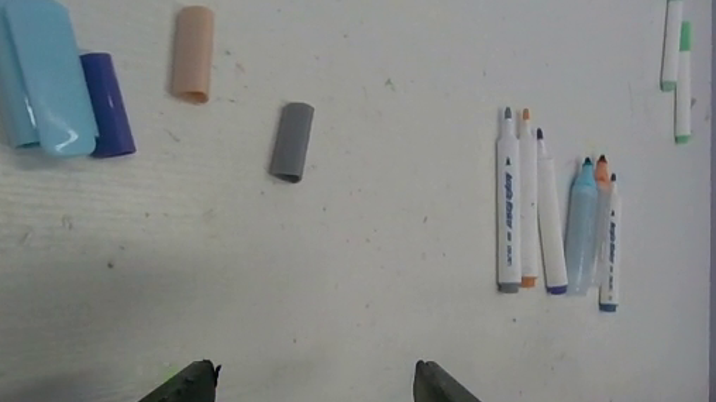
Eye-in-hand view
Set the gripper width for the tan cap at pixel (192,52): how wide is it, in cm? Around 1.3 centimeters.
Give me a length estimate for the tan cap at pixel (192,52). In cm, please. Around 3.2 centimeters.
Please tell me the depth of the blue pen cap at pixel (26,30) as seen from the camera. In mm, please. Around 144 millimeters.
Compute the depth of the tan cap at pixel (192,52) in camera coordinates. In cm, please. Around 18.6 centimeters.
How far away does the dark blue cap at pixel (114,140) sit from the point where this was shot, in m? Around 0.166 meters.
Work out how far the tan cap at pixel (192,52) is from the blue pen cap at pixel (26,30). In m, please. Around 0.054 meters.
